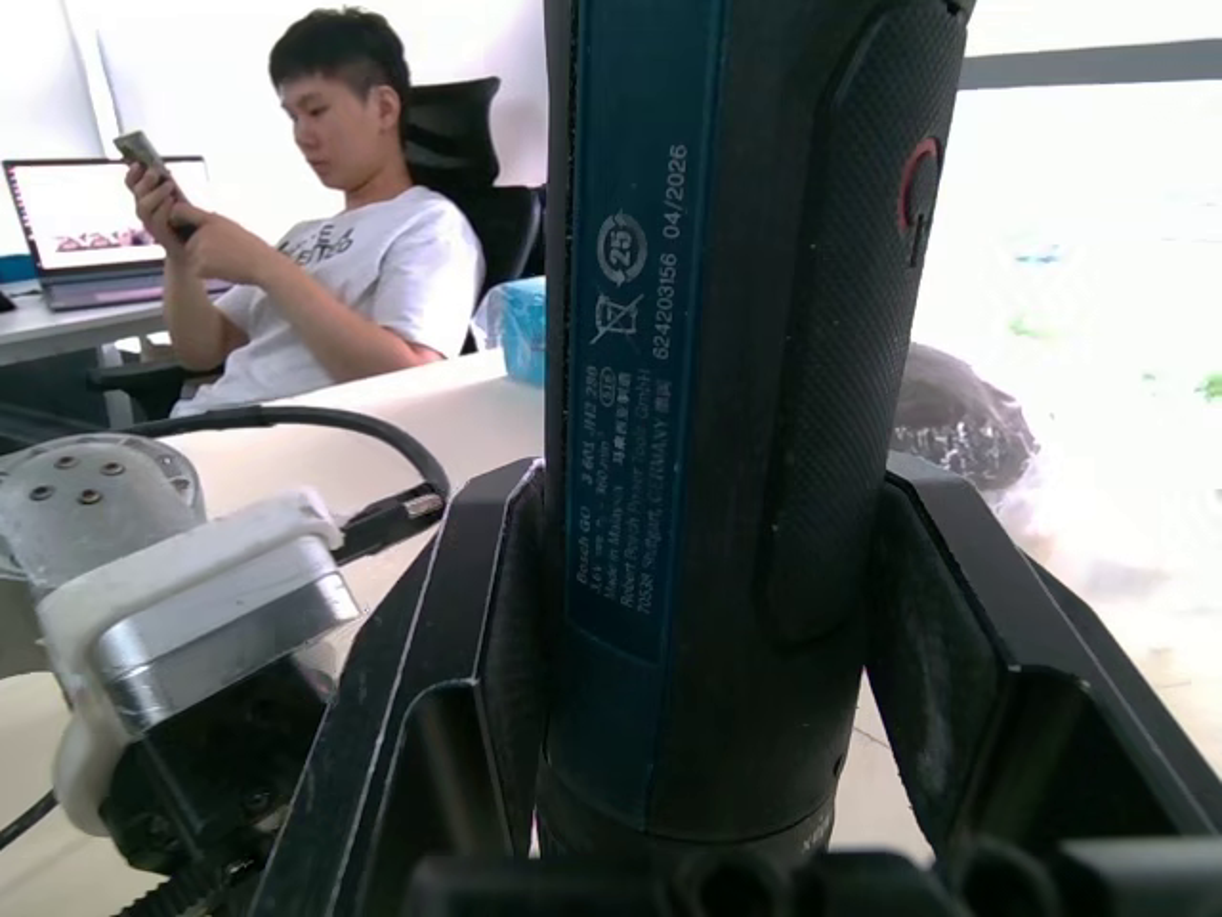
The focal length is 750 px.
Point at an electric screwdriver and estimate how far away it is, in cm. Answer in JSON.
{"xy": [749, 151], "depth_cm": 5.5}
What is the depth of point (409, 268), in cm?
107.8
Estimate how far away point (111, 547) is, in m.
0.16
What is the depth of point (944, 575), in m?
0.07
